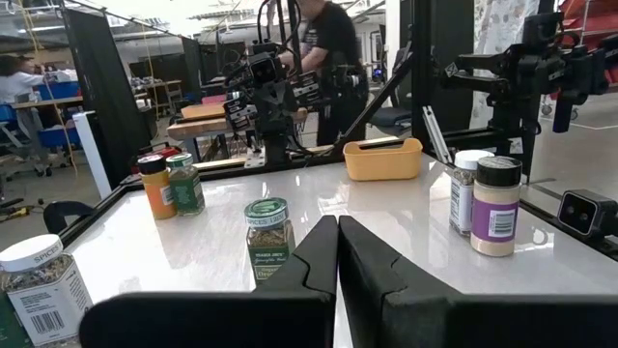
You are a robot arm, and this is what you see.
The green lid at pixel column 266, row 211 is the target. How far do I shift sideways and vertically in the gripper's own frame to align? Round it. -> 0.05 m left and 0.08 m down
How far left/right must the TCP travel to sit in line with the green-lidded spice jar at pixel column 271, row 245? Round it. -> 0.05 m left
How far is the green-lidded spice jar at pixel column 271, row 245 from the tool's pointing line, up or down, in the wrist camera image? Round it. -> 0.11 m down
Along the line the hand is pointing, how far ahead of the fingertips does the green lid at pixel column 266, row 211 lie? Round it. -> 0.18 m
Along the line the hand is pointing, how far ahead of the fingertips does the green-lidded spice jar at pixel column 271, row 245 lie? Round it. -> 0.17 m
